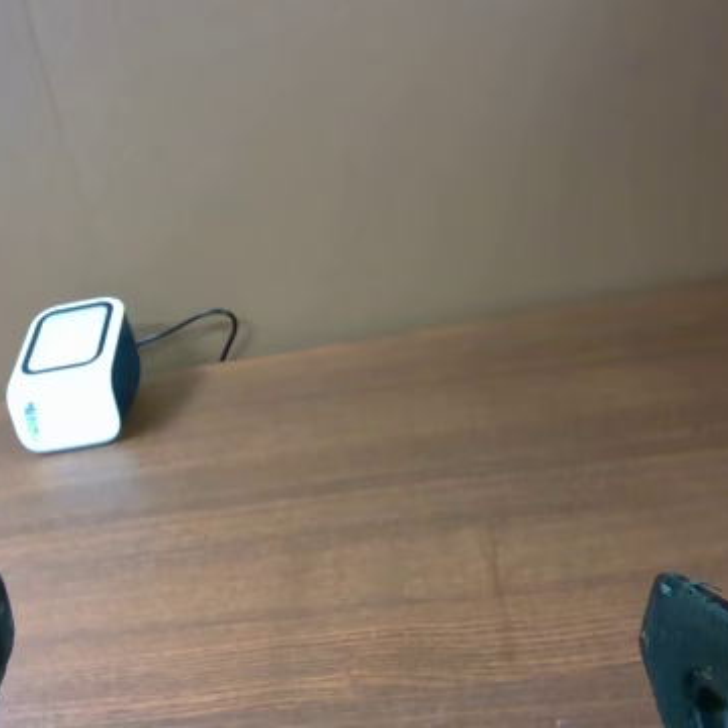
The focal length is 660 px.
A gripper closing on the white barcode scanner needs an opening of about 105 millimeters.
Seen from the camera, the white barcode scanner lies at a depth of 520 millimeters.
